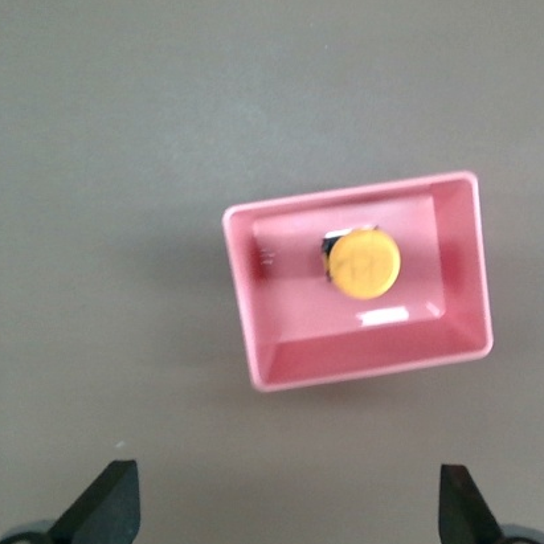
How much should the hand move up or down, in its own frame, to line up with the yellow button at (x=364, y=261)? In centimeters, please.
6.2 centimeters up

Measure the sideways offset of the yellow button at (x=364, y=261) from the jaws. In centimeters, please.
3.2 centimeters right

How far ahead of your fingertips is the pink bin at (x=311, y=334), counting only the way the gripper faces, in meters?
0.207 meters

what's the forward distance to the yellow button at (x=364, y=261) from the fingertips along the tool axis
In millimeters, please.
124 millimeters

